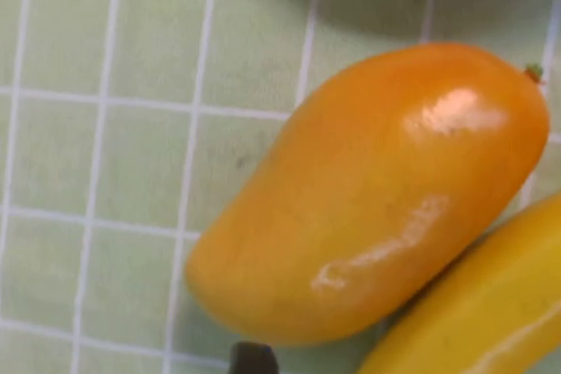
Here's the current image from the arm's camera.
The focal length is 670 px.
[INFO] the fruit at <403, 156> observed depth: 7.0 inches
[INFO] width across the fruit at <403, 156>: 2.5 inches
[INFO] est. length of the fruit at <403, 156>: 4.3 inches
